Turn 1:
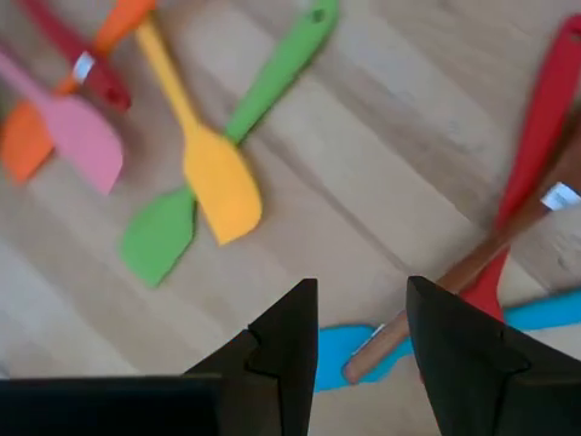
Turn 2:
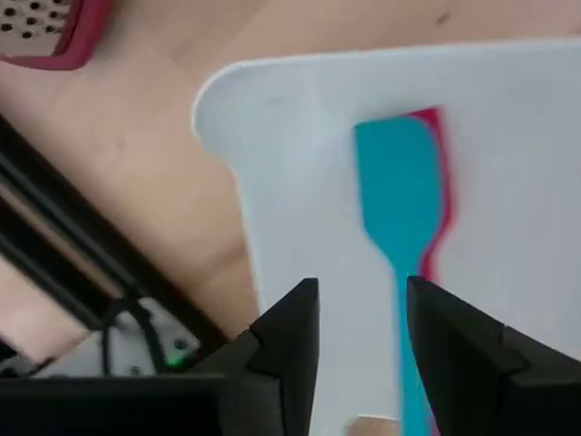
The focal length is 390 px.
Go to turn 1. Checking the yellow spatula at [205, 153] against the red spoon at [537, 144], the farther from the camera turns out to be the yellow spatula.
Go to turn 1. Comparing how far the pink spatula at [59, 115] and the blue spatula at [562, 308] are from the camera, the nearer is the blue spatula.
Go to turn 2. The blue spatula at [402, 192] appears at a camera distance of 0.173 metres.
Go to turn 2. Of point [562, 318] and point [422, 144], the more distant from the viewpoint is point [562, 318].
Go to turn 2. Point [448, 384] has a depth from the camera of 0.076 metres.
